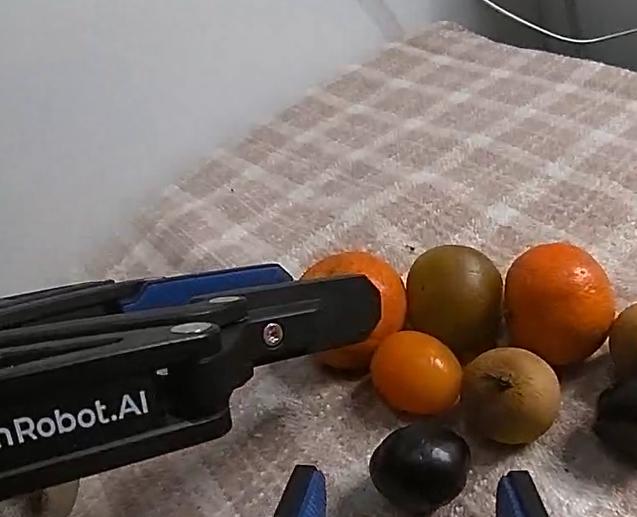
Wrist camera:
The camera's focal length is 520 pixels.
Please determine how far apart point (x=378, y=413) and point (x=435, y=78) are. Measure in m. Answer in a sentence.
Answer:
distance from point (x=378, y=413) to point (x=435, y=78) is roughly 0.242m
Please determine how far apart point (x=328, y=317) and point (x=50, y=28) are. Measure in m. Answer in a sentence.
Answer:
distance from point (x=328, y=317) to point (x=50, y=28) is roughly 0.262m
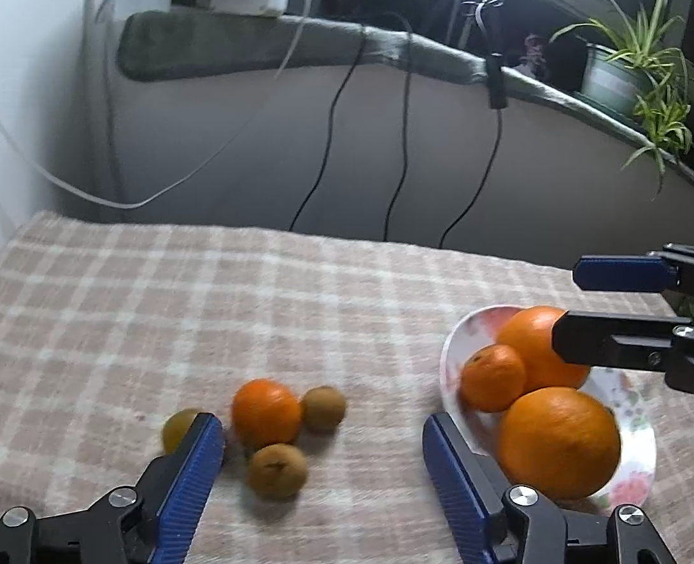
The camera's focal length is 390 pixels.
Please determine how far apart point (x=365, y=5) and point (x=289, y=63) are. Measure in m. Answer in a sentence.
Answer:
distance from point (x=365, y=5) to point (x=289, y=63) is roughly 0.860m
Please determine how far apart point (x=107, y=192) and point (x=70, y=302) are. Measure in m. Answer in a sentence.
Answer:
distance from point (x=107, y=192) to point (x=70, y=302) is roughly 0.288m
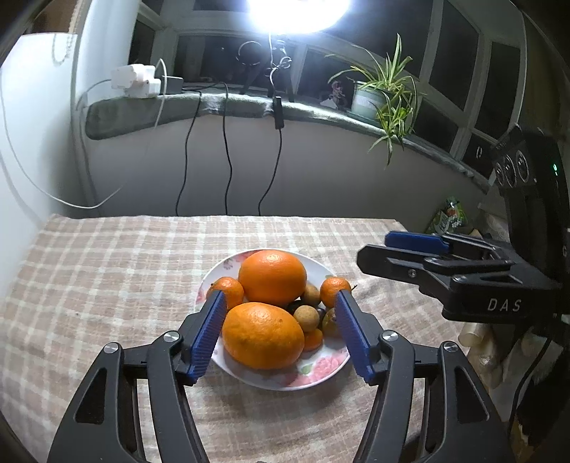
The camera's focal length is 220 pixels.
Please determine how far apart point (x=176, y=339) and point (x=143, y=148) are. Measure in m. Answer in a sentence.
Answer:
distance from point (x=176, y=339) to point (x=143, y=148) is roughly 0.461m
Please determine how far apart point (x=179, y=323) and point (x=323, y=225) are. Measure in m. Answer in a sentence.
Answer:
distance from point (x=179, y=323) to point (x=323, y=225) is roughly 0.310m
